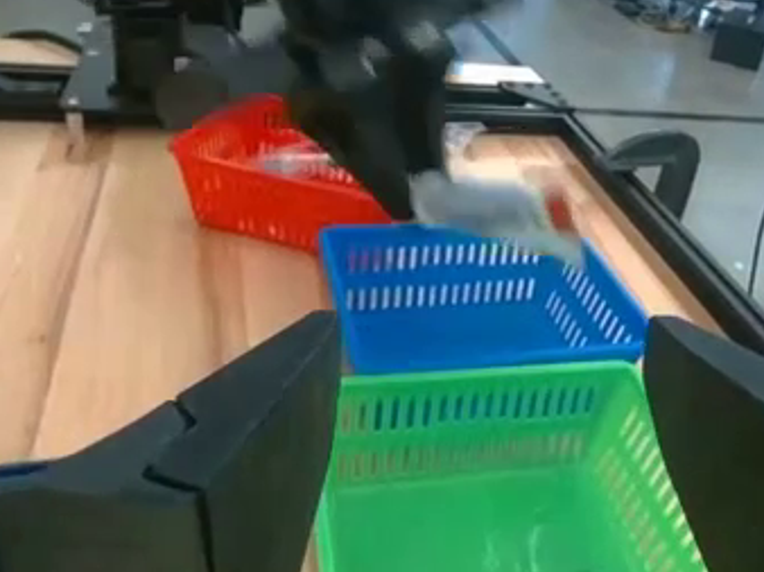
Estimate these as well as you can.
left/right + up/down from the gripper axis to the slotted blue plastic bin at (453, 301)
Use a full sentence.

The sideways and vertical offset from the gripper's axis to the slotted blue plastic bin at (453, 301) is 0.3 cm to the left and 14.8 cm down.

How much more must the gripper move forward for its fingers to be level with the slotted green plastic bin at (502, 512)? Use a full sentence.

The axial distance from the jaws to the slotted green plastic bin at (502, 512) is 15.8 cm.

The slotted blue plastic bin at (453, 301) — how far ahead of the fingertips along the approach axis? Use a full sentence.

Ignoring sideways offset, the slotted blue plastic bin at (453, 301) is ahead of the fingertips along the gripper's axis by 29.8 cm.

